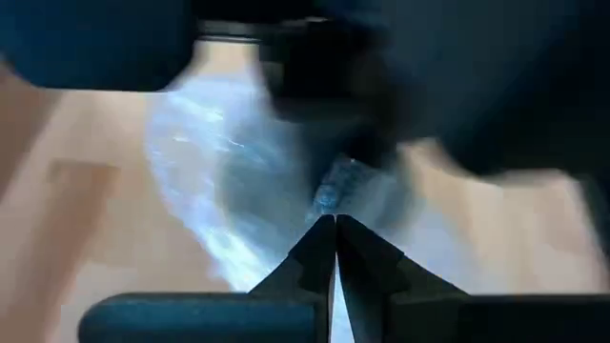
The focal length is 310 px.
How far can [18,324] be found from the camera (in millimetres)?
186

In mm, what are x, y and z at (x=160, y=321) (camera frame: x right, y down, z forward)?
(-17, 17, 34)

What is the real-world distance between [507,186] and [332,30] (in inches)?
9.66

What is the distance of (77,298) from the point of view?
0.196 meters

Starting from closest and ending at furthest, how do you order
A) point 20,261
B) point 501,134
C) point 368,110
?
point 501,134 < point 368,110 < point 20,261

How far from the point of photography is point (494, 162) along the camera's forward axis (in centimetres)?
6.9

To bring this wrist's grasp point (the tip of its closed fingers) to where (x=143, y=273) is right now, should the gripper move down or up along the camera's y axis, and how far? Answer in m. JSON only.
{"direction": "down", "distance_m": 0.048}

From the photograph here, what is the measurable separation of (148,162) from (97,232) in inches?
2.46

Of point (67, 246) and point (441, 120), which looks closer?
point (441, 120)

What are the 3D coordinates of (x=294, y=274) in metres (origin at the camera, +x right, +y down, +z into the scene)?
(-0.003, 0.021, 0.064)

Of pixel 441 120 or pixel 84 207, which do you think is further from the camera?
pixel 84 207

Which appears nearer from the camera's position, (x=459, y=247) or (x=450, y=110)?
(x=450, y=110)

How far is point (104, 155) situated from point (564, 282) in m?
0.375

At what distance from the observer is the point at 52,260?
204mm

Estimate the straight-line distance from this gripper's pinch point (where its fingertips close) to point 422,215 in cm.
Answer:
16.5

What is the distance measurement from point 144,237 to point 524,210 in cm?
30.7

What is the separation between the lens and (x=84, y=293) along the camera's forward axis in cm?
19.8

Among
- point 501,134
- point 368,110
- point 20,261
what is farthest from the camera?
point 20,261

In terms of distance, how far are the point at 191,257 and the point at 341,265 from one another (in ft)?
0.515

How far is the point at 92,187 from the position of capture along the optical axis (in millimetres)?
230

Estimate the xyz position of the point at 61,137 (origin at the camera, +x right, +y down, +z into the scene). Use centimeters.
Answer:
(-19.7, -3.0, 24.4)

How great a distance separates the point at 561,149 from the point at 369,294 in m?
0.050

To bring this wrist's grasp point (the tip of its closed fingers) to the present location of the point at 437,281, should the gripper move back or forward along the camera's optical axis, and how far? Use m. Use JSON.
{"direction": "back", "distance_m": 0.048}

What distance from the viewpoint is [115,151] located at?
0.245 metres

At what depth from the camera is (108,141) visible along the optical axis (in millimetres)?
249

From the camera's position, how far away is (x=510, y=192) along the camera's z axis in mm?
270

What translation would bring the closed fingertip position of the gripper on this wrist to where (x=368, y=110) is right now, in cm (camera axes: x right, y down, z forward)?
(1.2, -4.2, 0.0)
